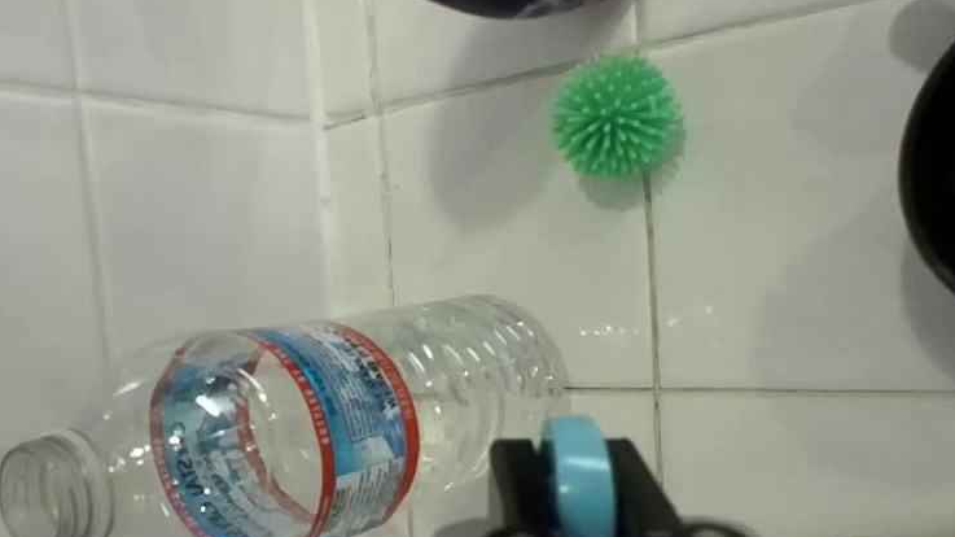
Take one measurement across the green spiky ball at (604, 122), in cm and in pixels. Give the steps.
Actual size ~ 4.0 cm
Edge pixels: (551, 131), (681, 111)
Apparent size = sqrt((681 - 551)**2 + (131 - 111)**2) = 132 px
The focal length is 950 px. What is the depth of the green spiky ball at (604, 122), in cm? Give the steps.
Depth = focal length * actual size / apparent size = 950 * 4.0 / 132 = 28.8 cm
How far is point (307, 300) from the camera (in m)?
0.393
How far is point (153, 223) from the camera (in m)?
0.336
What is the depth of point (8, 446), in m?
0.294
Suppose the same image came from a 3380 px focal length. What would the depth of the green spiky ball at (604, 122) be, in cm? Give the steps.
Depth = focal length * actual size / apparent size = 3380 * 4.0 / 132 = 102.4 cm
